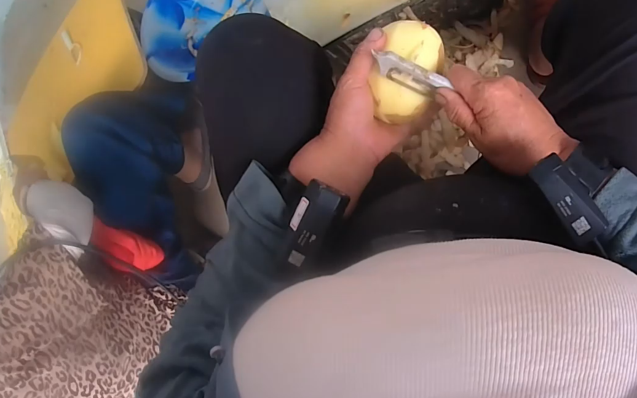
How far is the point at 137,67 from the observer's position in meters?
0.625

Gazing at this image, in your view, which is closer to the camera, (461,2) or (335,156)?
(335,156)

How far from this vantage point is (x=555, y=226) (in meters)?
0.221

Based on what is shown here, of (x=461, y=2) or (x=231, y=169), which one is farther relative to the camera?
(x=461, y=2)

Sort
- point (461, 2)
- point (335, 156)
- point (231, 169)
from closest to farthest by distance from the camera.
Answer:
point (335, 156), point (231, 169), point (461, 2)

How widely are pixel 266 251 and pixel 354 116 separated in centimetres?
13.5

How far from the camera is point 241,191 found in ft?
1.068

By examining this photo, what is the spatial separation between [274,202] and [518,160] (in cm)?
19.8

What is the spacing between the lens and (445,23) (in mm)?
647

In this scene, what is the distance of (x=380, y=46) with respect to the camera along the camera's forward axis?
314 mm

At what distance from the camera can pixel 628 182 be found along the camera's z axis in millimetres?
226

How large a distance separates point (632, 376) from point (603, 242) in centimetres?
15.0

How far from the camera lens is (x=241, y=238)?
312 mm

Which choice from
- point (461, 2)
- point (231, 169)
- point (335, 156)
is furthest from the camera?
point (461, 2)

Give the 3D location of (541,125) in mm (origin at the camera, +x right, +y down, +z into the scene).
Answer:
(174, -64, 262)

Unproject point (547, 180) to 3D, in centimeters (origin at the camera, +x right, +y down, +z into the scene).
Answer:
(15.4, -1.6, 22.4)

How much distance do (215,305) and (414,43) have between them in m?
0.281

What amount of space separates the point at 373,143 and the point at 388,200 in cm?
5.7

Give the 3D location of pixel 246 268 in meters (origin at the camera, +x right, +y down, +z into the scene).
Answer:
(-0.059, 0.053, 0.295)

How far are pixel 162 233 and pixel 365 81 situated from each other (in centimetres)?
44.9

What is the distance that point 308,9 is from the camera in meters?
0.513

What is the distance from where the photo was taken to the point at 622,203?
0.219m
